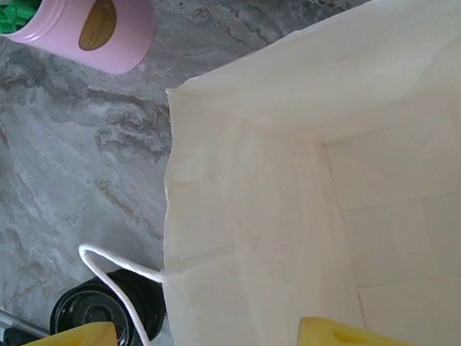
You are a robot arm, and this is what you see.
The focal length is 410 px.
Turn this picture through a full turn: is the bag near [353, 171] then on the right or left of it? right
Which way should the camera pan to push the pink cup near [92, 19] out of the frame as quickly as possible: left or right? right
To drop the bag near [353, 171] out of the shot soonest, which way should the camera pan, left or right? left
